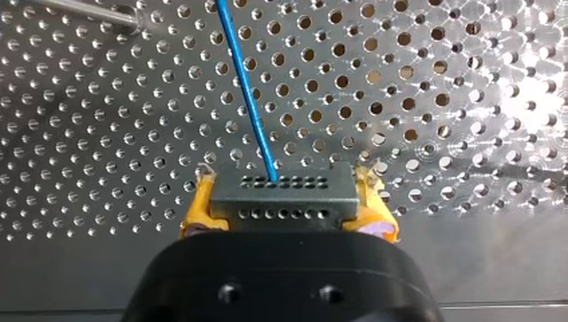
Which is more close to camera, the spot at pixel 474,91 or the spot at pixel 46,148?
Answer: The spot at pixel 474,91.
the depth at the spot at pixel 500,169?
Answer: 255 mm.
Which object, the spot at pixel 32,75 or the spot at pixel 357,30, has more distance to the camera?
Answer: The spot at pixel 32,75.
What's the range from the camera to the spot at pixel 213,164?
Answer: 292 mm.
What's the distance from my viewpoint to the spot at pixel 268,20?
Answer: 262 mm.
